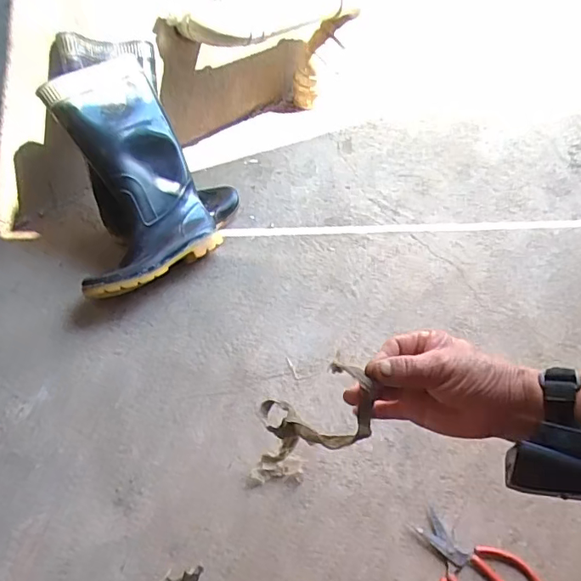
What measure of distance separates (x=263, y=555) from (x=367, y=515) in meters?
0.146

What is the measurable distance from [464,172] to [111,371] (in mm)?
810

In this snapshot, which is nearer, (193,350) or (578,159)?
(193,350)

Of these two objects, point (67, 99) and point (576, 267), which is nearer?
point (67, 99)

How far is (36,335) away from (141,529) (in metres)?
0.374

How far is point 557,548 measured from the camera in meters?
0.675

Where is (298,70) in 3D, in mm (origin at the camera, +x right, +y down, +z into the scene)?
(18, -497, 1181)

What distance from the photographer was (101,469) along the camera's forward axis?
729 mm

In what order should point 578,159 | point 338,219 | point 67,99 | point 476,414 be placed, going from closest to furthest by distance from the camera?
point 476,414 < point 67,99 < point 338,219 < point 578,159

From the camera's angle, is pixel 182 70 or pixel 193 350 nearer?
pixel 193 350

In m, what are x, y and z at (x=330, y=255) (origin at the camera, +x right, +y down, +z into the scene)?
(0.076, -0.066, 0.979)

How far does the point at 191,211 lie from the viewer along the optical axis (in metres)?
0.918

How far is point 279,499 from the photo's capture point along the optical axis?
71.2 cm

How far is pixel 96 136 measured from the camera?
83.5 centimetres

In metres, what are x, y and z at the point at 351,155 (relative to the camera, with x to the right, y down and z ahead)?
(0.135, -0.298, 1.156)

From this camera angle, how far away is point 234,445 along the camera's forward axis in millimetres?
759

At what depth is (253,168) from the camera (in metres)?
1.111

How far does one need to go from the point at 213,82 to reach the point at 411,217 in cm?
49.7

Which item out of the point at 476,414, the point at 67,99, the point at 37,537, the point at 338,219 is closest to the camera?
the point at 476,414

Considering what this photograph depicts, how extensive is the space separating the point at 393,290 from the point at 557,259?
0.324 metres

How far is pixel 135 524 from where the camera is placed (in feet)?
2.249

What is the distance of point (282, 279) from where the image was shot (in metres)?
0.941

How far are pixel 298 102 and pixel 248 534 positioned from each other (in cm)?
93.2
